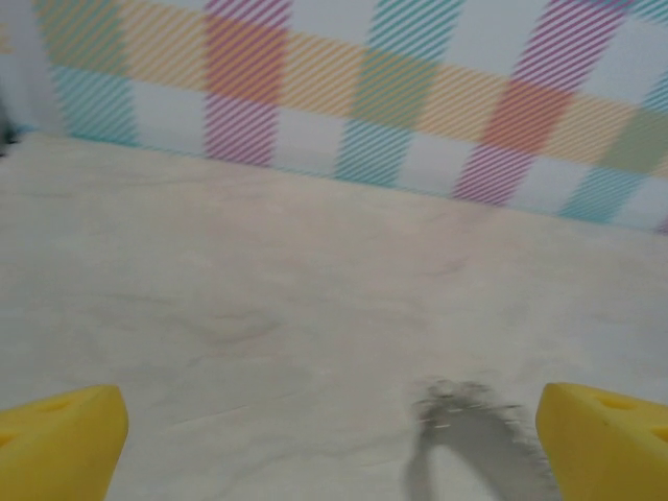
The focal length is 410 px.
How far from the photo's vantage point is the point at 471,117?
51.4 centimetres

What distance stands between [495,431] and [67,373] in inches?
13.70

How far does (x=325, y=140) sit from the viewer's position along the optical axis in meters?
0.54

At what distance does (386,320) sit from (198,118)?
0.34m

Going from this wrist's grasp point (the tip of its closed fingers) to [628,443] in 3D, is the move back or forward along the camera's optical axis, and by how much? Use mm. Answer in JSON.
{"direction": "back", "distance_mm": 26}

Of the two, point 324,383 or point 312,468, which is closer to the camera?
point 312,468

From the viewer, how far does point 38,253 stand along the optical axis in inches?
14.86

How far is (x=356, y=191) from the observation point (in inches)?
21.57

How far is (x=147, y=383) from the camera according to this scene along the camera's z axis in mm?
315

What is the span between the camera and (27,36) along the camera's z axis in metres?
0.44

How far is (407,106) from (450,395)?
338 mm

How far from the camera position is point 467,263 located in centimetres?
48.9

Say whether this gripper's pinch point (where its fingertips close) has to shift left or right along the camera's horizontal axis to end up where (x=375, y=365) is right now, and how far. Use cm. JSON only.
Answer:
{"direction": "right", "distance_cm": 4.1}

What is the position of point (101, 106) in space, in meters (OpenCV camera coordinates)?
(-0.279, -0.179, 0.500)

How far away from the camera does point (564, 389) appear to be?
8.5 centimetres

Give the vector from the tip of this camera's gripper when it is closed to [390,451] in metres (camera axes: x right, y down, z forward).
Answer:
(0.048, 0.120, 0.224)

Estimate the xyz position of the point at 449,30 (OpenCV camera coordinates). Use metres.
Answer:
(0.132, -0.241, 0.443)

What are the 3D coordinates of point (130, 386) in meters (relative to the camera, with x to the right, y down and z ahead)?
(-0.151, 0.103, 0.311)

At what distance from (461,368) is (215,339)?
22.7 centimetres

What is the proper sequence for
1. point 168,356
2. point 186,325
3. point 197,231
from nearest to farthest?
point 168,356
point 186,325
point 197,231

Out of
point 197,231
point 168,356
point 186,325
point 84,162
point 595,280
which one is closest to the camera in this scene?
point 168,356

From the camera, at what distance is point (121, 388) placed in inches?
12.16

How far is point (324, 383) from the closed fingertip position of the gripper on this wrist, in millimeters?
264

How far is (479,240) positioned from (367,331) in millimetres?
225

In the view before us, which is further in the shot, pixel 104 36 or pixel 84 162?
pixel 84 162

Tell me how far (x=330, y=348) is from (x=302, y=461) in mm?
101
